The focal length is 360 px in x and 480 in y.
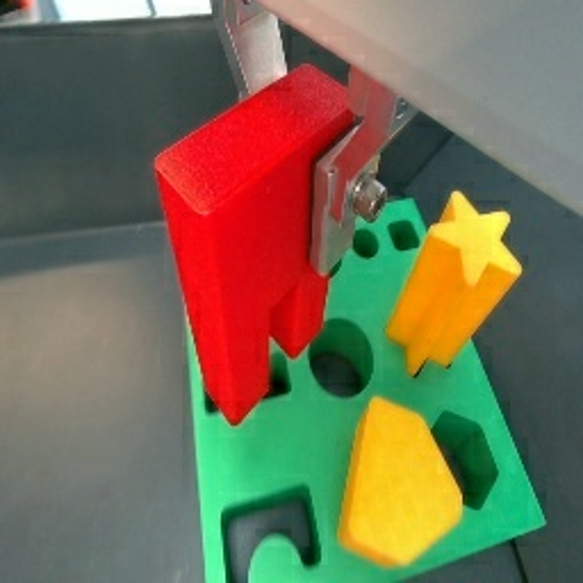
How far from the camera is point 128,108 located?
32.7 cm

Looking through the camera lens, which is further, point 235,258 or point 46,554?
point 46,554

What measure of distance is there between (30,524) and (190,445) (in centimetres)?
12.5

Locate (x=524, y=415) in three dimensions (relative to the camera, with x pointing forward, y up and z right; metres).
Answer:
(0.290, -0.077, 0.198)

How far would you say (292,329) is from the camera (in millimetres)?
180

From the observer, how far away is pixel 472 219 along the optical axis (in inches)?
8.50

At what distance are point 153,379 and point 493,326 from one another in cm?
31.3

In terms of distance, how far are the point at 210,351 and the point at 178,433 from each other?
6.99 inches

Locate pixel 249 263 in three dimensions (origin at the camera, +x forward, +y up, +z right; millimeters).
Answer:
(126, 8, -13)

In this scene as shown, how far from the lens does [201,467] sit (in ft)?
0.81

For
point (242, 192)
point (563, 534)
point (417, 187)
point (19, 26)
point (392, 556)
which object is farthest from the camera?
point (417, 187)

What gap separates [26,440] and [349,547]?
0.890 ft

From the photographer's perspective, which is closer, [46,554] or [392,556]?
[392,556]

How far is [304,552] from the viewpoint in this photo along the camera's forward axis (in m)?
0.27

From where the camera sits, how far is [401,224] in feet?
1.14

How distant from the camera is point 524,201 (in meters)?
0.32

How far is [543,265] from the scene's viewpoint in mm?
302

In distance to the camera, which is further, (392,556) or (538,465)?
(538,465)

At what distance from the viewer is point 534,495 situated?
0.25m

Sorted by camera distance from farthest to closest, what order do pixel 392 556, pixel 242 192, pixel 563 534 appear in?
pixel 563 534, pixel 392 556, pixel 242 192

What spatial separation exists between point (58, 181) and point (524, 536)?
1.572ft

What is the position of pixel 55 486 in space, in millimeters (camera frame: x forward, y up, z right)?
(284, -118, -185)

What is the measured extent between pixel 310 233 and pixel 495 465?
21.4 centimetres
